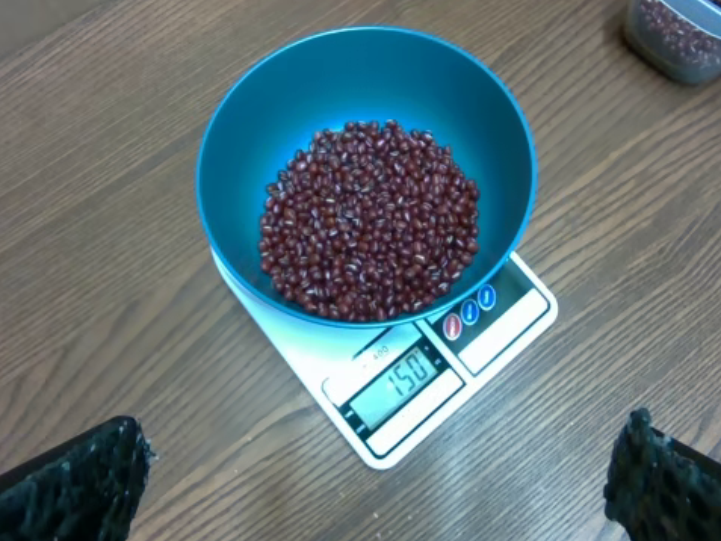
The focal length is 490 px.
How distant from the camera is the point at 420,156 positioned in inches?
11.77

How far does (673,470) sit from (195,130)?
0.38m

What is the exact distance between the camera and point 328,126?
0.31 m

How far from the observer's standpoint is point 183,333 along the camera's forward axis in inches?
12.88

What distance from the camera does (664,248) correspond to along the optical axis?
1.052ft

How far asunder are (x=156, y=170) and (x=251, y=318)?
0.455 ft

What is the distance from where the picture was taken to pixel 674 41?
0.32 m

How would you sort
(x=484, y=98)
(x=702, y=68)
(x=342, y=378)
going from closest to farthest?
(x=484, y=98)
(x=342, y=378)
(x=702, y=68)

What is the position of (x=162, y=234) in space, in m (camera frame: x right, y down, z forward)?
(-0.139, -0.025, 0.352)

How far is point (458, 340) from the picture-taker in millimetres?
294

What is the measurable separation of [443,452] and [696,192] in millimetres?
252

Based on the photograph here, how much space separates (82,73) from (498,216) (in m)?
0.35

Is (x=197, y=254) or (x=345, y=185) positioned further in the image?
(x=197, y=254)

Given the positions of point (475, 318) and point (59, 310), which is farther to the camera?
point (59, 310)

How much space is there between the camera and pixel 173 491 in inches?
11.64

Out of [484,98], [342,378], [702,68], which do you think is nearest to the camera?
[484,98]

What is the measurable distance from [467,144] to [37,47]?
1.218 feet

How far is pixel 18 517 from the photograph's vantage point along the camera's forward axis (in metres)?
0.07

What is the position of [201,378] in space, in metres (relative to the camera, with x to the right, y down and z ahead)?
(-0.100, 0.069, 0.316)

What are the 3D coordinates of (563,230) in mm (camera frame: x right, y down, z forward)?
(139, -28, 330)

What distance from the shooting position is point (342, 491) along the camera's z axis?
0.29m

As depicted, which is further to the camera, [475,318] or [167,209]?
[167,209]
